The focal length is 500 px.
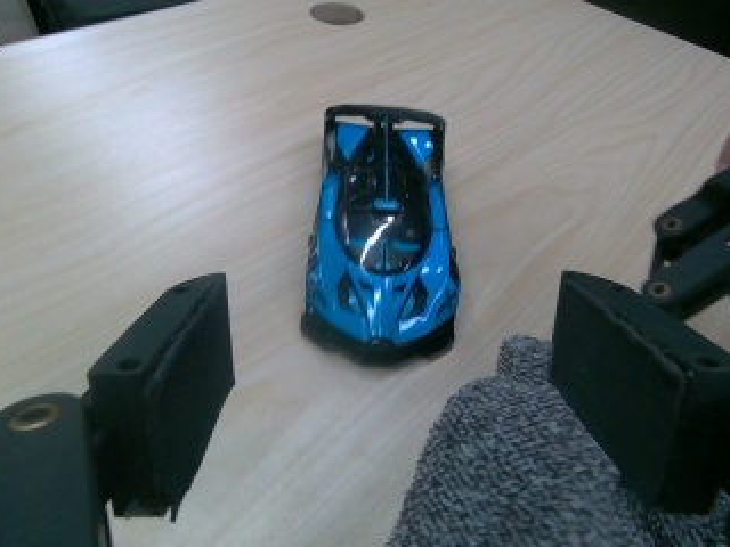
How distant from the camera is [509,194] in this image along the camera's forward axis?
0.30 metres

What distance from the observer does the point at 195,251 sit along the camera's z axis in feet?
0.80

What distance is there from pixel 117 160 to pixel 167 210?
0.180 feet

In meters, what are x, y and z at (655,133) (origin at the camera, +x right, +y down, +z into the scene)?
(0.209, -0.101, 0.364)

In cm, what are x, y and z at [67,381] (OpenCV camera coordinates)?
(-11.9, 4.3, 19.1)

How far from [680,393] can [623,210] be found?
26.9 cm

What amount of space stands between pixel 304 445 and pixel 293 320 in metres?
0.06

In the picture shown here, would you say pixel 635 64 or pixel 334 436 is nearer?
pixel 334 436

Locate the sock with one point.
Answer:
(525, 456)

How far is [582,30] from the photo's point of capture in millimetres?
476

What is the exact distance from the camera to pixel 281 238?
25.5cm

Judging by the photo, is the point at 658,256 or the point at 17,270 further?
the point at 17,270

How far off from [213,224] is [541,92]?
0.28 m

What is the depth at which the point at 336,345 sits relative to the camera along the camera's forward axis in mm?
217

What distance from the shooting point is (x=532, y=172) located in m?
0.32

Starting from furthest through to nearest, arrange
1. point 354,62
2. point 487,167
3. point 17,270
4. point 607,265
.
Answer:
point 354,62
point 487,167
point 607,265
point 17,270

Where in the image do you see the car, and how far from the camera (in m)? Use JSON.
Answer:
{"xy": [379, 242], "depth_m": 0.224}

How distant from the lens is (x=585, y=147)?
1.121 feet

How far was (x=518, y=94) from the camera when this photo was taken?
380mm
